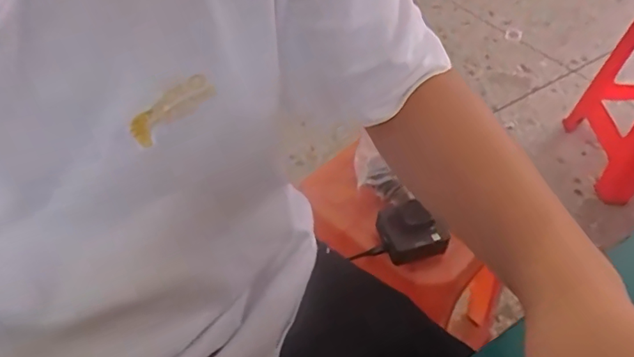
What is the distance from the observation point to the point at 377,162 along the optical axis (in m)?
0.74

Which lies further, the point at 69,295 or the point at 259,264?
the point at 259,264

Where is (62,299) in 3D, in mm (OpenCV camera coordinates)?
(-144, 69, 288)

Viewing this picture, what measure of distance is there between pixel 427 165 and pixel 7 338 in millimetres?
270

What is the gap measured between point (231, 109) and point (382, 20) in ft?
0.37

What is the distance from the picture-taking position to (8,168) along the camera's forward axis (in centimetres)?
23.3

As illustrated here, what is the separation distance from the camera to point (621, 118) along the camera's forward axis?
5.648ft

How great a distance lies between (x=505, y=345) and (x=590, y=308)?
0.09 meters

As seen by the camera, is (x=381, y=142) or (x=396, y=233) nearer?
(x=381, y=142)

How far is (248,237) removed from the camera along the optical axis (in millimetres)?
396

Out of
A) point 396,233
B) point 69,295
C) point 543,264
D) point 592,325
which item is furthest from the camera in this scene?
point 396,233

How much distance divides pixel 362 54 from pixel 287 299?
0.728 feet

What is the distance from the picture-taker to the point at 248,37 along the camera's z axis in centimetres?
28.9

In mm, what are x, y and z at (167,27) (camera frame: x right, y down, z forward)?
(-73, -74, 248)

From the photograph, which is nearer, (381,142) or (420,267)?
(381,142)

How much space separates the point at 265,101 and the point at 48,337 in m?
0.19

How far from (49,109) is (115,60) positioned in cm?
3.7

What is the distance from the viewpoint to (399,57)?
336 mm

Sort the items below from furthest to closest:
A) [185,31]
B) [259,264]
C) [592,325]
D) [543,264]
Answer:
[259,264], [185,31], [543,264], [592,325]

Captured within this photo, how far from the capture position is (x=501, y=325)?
1148 mm

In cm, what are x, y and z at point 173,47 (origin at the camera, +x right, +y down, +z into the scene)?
(-7.3, -6.6, 25.8)

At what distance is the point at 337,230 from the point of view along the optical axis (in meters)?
0.74

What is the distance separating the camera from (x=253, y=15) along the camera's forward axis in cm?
28.1
